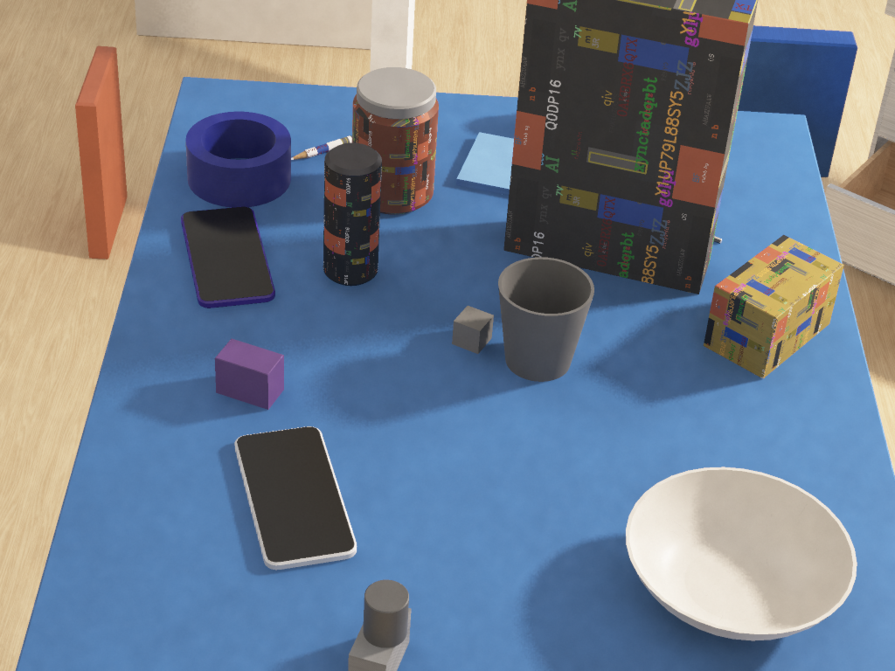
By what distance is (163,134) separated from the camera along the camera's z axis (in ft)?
10.895

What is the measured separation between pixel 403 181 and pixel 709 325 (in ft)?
1.133

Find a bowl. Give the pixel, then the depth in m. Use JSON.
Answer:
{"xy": [740, 553], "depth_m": 1.429}

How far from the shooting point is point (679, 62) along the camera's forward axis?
1560mm

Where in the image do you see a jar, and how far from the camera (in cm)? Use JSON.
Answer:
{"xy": [398, 134], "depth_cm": 171.4}

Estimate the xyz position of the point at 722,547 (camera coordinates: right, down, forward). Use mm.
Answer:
(225, 173, 1433)

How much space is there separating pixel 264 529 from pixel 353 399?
18.5 cm

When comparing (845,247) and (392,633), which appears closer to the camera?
(392,633)

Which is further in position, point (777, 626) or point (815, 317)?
point (815, 317)

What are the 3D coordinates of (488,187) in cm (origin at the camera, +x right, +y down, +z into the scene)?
(4.2, -15.4, 182.0)

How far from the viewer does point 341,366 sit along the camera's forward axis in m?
1.591

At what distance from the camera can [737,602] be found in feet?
4.550

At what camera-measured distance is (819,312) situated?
1642mm

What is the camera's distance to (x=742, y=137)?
193.3 cm

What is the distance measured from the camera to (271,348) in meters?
1.606

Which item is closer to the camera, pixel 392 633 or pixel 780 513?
pixel 392 633

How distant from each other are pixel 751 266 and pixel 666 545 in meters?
0.328

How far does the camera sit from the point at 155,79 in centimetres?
347.7
